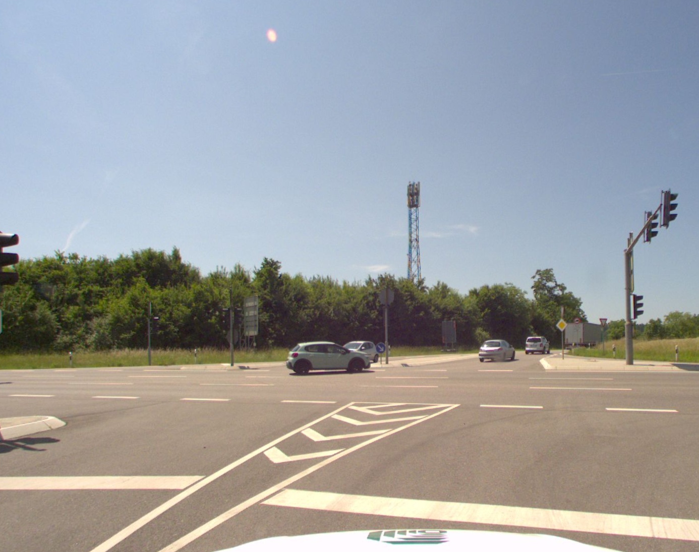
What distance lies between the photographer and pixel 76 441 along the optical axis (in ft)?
27.3

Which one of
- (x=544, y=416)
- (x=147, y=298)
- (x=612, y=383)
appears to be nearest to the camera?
(x=544, y=416)

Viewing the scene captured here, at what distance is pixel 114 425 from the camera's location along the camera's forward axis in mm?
9793

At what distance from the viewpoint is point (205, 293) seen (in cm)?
5318

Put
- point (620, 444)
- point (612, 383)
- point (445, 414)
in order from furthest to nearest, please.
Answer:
1. point (612, 383)
2. point (445, 414)
3. point (620, 444)

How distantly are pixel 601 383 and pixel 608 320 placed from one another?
23693mm

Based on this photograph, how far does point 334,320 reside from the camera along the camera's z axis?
58603 millimetres

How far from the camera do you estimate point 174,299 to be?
53338 mm

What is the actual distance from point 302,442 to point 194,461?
166 cm

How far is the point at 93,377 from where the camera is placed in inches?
954

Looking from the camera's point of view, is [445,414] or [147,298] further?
[147,298]

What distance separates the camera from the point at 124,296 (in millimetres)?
55249

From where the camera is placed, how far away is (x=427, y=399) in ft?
42.1

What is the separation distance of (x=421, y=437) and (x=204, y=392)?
32.9ft

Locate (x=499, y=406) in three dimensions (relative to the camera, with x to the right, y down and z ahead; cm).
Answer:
(362, 307, 1114)

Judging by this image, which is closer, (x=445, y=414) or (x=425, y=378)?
(x=445, y=414)

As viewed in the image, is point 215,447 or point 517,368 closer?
point 215,447

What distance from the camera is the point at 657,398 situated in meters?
11.8

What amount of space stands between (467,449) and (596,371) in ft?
52.7

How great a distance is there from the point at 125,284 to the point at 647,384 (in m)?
55.4

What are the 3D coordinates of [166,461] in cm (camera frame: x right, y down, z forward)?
(-239, 242, 648)

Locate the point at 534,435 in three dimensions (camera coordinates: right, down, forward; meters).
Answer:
(3.09, 2.60, 7.59)

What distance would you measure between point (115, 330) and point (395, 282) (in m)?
31.5
